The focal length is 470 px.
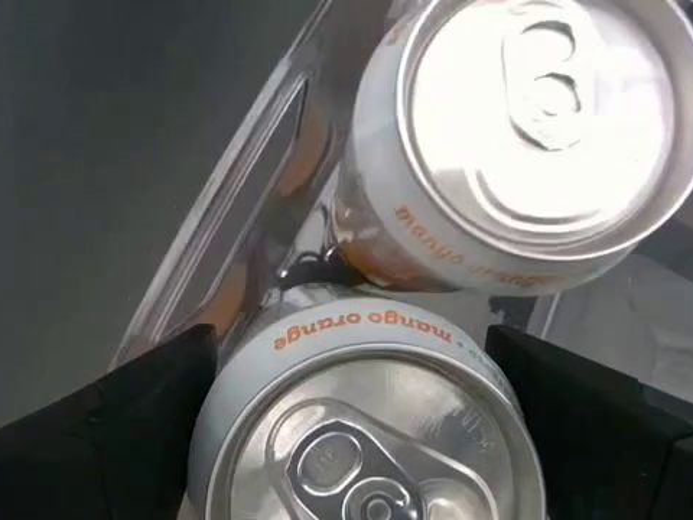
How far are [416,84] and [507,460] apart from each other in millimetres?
64

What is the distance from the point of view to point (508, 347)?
0.328ft

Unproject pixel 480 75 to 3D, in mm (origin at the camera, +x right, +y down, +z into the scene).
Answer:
(23, -31, 81)

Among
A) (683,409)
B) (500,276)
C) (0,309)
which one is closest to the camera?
(683,409)

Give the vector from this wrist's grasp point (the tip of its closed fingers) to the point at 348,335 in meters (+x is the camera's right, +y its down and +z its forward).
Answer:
(-0.003, -0.008, -0.035)

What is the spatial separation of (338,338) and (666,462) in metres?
0.047

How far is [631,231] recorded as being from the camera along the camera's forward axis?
0.277 feet

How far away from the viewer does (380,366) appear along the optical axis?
0.074m

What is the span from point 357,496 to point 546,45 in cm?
8.1

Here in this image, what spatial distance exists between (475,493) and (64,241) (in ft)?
0.605

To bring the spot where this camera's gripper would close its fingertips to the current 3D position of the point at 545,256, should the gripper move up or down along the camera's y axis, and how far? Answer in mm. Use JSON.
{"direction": "up", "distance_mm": 21}

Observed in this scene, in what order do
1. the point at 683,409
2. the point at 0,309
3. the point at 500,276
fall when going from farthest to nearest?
the point at 0,309 → the point at 500,276 → the point at 683,409

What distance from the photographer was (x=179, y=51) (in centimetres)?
19.7

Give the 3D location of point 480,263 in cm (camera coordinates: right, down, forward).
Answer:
(2.4, 0.1, 8.7)

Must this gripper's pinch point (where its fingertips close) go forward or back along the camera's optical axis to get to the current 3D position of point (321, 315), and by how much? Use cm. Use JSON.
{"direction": "back", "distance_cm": 3.0}

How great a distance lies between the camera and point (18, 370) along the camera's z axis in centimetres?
18.4

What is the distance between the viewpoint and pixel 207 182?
0.635 feet

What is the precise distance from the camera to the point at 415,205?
0.086 meters

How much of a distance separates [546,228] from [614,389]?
0.090 feet

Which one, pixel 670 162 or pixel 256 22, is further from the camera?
pixel 256 22

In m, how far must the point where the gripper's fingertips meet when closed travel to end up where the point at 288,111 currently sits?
0.123

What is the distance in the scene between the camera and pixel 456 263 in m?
0.089

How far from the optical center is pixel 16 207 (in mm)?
188

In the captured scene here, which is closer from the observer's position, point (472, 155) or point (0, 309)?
point (472, 155)

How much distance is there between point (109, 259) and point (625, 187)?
182 mm

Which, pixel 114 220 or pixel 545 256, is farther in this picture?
pixel 114 220

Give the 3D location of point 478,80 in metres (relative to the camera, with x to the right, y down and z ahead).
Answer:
(0.022, -0.031, 0.081)
